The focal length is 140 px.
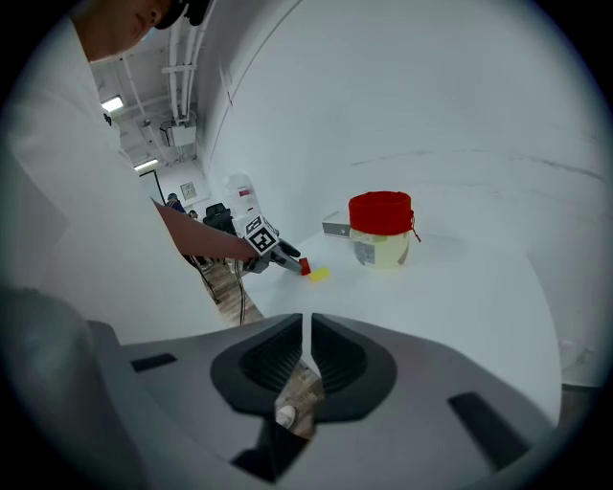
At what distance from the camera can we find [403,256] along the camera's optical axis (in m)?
0.37

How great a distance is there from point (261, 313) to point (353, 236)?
1.129ft

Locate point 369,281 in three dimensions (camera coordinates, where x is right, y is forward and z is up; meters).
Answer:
(0.169, 0.364, -0.100)

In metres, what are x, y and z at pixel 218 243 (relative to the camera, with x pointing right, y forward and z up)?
(-0.238, 0.359, 0.003)

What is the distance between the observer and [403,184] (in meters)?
0.48

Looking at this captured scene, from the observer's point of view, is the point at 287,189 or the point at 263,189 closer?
the point at 287,189

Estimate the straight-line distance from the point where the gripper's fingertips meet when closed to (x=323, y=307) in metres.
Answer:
0.25

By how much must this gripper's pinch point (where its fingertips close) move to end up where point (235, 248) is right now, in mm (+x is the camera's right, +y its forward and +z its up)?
(-194, 278, 43)

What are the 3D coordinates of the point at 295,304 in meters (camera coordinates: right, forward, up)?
(-0.028, 0.358, -0.156)

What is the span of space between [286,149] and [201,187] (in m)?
4.83

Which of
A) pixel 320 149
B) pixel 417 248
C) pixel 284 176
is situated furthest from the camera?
pixel 284 176

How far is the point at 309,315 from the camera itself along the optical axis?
31.7 cm

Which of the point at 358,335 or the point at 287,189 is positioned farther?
the point at 287,189

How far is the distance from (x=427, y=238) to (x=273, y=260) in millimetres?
561

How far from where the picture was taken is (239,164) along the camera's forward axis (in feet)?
4.94

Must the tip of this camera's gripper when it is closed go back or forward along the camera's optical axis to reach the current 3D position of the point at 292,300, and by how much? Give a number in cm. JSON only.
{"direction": "forward", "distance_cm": 27.1}

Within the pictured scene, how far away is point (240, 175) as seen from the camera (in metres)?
1.44

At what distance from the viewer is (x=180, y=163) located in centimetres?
339.2

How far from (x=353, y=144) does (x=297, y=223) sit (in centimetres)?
72.0

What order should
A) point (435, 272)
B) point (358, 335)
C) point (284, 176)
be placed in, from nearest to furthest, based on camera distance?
point (358, 335)
point (435, 272)
point (284, 176)

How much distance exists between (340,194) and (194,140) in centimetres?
401.7

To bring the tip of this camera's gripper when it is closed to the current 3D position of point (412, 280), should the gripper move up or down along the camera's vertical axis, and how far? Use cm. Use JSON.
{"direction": "down", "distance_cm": 4.0}

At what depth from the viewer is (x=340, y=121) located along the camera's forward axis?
0.52 m

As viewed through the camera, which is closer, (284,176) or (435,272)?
(435,272)

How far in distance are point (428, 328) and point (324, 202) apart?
0.77 m

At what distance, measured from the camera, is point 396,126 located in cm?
38.9

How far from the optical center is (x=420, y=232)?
0.50 metres
